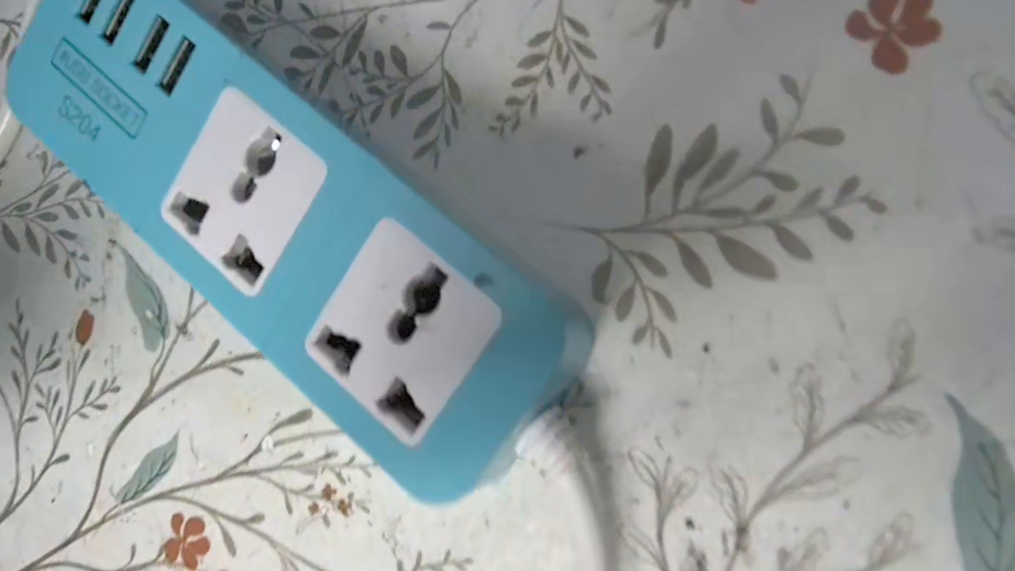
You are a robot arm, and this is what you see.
<question>Hey, how wide's the blue power strip, in cm? Use a full sentence.</question>
<answer>The real-world width of the blue power strip is close to 4.8 cm.</answer>
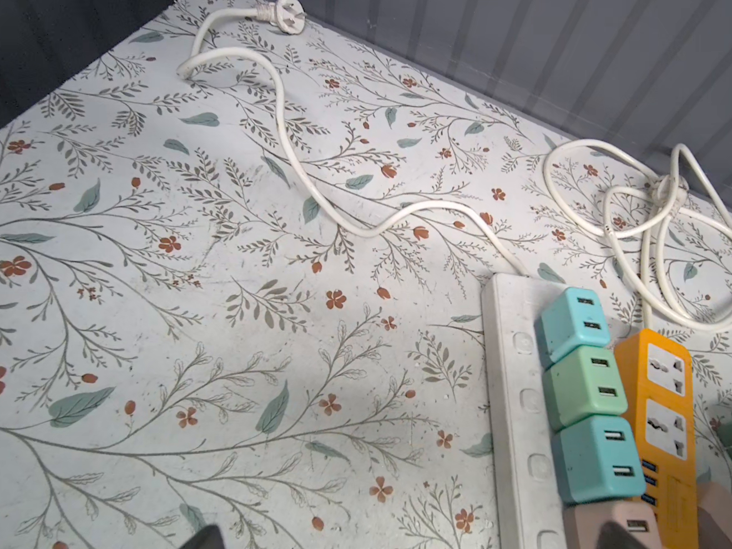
<question>Hey, how wide's the teal plug at pixel (x=595, y=451), in cm? Use a full sentence.</question>
<answer>The real-world width of the teal plug at pixel (x=595, y=451) is close to 4.7 cm.</answer>
